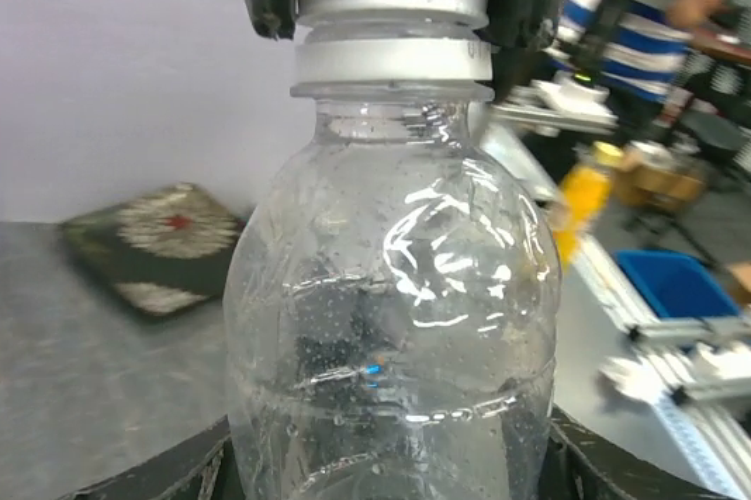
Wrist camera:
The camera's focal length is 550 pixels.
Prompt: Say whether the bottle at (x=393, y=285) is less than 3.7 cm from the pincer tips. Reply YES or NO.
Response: NO

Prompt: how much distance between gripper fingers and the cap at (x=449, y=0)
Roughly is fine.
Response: 10 cm

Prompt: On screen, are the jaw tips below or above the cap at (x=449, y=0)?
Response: below

